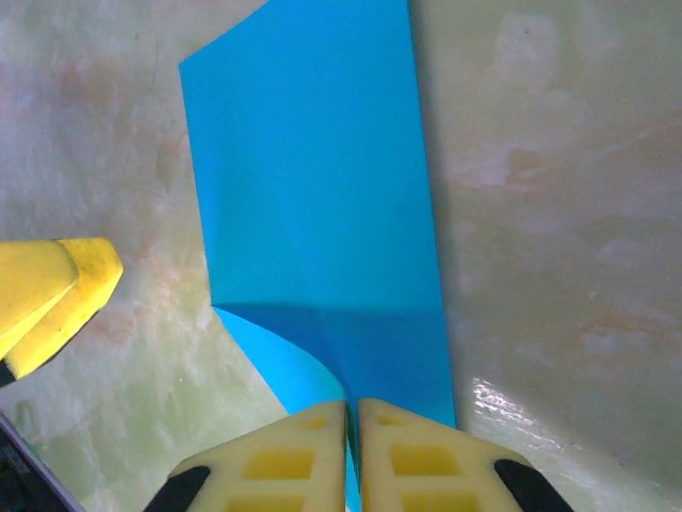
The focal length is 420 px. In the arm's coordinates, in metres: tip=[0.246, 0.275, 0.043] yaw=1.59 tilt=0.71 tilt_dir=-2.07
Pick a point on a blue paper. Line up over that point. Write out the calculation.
Blue paper: pixel (302, 100)
Going straight down, the gripper lands at: (411, 378)
Error right in the picture ≈ -0.035 m
Error up in the picture ≈ 0.080 m
Picture right, in the arm's axes = (cos(yaw), sin(yaw)) = (cos(1.59), sin(1.59)) = (-0.019, 1.000)
Picture up, in the arm's axes = (-sin(yaw), cos(yaw)) = (-1.000, -0.019)
Move = error right · picture right + error up · picture up = -0.035 · (-0.019, 1.000) + 0.080 · (-1.000, -0.019) = (-0.079, -0.037) m
Target = tip + move = (0.246, 0.275) + (-0.079, -0.037) = (0.167, 0.238) m
Length of the move = √((-0.079)² + (-0.037)²) = 0.087 m
Lined up before the move (within 0.02 m)? 0.087 ≥ 0.02, so no
